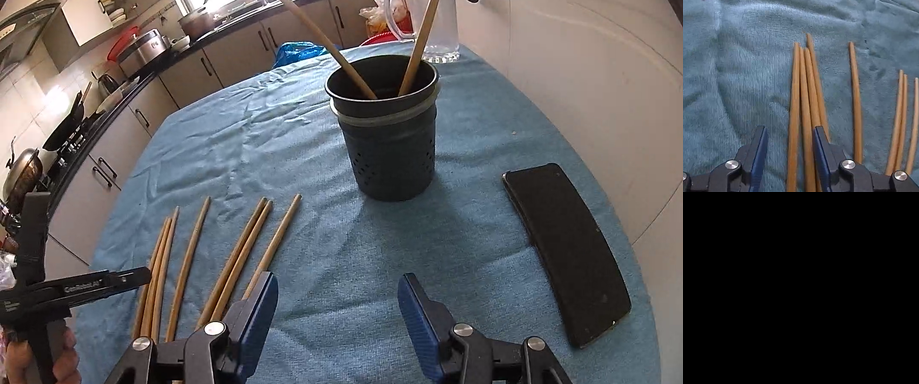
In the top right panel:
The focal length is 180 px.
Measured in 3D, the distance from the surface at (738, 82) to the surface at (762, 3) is 9.5 centimetres.
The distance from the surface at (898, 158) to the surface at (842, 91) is 9.8 centimetres.
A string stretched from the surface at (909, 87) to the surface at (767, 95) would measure 18.3 centimetres.
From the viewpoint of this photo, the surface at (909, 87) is 20.1 centimetres away.
